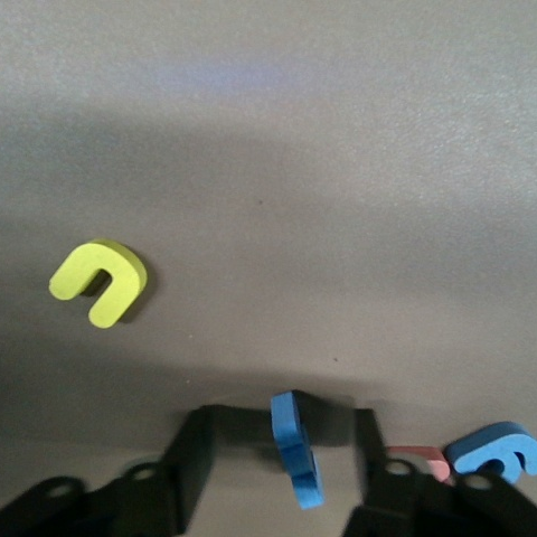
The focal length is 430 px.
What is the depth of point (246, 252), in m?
0.143
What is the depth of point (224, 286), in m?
0.146
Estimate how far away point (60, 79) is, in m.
0.126
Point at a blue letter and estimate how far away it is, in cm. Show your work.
Position in the image: (295, 445)
Endpoints: (278, 395), (312, 508)
Size in pixels = √((312 - 278)² + (508 - 395)²) = 118 px
Actual size ≈ 3.8 cm
Distance = focal length · actual size / size in pixels = 430 · 3.8 / 118 = 13.8 cm
